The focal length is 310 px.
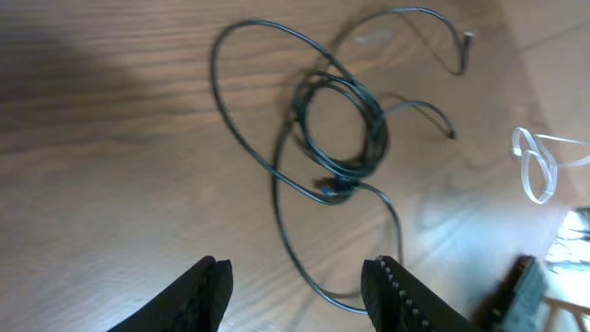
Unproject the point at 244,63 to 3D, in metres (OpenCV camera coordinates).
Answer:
(-0.050, -0.102, 0.306)

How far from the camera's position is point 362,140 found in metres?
0.375

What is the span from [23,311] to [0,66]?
0.523 ft

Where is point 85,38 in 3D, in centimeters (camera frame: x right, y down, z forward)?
(-16.1, -9.8, 23.5)

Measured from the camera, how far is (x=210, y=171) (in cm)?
26.7

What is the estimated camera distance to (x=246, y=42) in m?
0.312

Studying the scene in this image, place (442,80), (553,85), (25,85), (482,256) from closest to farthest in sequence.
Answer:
(25,85) → (482,256) → (442,80) → (553,85)

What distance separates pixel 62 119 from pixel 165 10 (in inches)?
5.08

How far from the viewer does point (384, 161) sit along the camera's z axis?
15.30 inches

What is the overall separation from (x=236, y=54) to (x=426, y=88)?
1.023 ft

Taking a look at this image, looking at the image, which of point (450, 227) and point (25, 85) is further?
point (450, 227)

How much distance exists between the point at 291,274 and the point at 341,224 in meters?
0.080

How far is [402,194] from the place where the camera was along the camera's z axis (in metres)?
0.396

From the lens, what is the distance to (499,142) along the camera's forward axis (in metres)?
0.571

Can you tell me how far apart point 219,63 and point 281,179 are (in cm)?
12.5

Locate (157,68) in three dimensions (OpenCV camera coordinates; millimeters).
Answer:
(-117, -83, 260)

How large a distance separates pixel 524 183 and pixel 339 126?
47.4 cm

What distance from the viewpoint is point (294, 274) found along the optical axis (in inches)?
11.45

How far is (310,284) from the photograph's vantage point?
296 millimetres

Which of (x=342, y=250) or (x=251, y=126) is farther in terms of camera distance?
(x=342, y=250)

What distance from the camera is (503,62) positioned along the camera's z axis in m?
0.654

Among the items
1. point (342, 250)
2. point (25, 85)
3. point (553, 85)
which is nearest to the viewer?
point (25, 85)

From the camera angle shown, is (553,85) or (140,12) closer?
(140,12)
